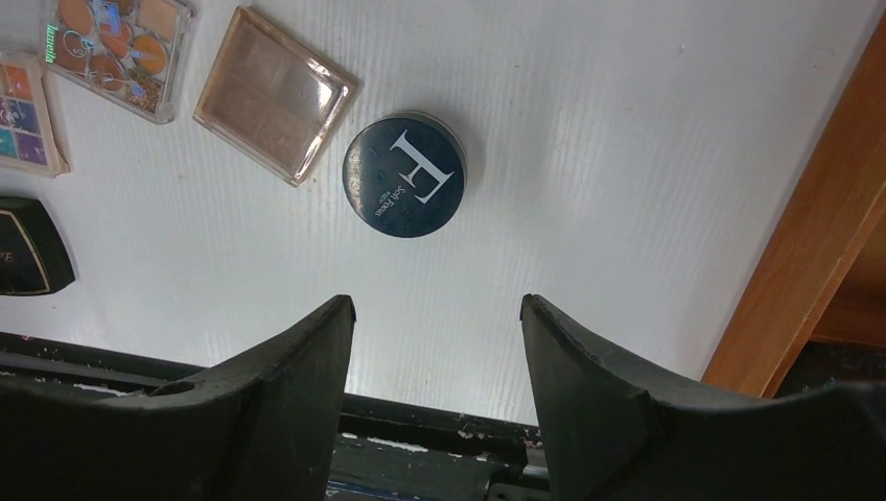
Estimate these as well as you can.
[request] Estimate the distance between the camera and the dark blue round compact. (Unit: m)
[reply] 0.229 m
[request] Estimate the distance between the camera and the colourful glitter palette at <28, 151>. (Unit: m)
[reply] 0.272 m
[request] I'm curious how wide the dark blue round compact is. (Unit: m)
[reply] 0.063 m
